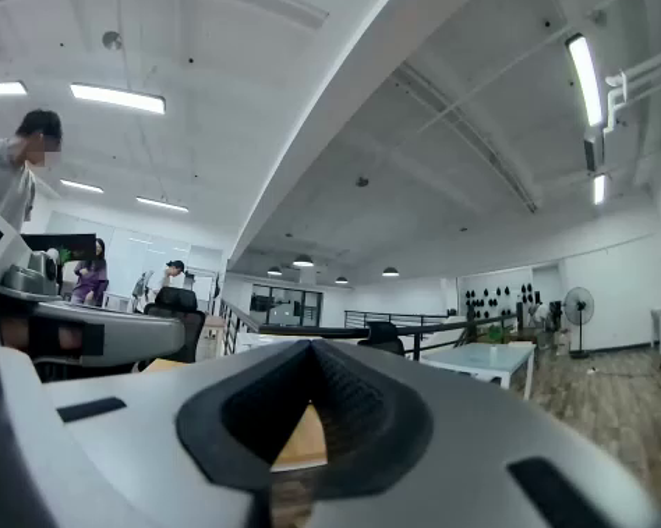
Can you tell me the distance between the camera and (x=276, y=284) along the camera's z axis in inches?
217.61

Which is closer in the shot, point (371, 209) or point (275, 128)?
point (275, 128)

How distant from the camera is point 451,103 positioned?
1.72 meters

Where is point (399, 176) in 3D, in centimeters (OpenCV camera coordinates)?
(101.5, -124.4, 282.3)

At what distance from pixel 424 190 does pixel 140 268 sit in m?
5.94

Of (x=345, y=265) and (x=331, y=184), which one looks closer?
(x=331, y=184)

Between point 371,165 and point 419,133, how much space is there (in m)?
0.73

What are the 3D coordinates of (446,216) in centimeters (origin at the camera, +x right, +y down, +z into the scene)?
(231.9, -89.0, 386.8)

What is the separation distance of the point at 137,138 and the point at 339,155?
298.0 centimetres

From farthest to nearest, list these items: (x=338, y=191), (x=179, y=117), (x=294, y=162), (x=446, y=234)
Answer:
(x=446, y=234), (x=338, y=191), (x=179, y=117), (x=294, y=162)

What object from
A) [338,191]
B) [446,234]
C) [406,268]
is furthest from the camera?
[406,268]

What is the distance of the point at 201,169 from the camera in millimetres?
2830

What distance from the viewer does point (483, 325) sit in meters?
2.96

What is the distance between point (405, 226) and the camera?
13.756ft

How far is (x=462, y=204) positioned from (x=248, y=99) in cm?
379.1

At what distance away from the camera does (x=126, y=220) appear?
358.1cm

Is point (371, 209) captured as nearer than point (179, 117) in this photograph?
No

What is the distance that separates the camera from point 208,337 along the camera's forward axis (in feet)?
9.57

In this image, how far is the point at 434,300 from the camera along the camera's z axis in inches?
204.28

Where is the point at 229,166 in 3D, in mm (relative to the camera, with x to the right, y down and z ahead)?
(-1568, -1504, 2830)

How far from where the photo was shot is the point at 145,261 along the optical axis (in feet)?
12.50

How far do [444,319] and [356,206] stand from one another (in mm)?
3660

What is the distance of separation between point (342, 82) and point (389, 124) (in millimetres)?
1601
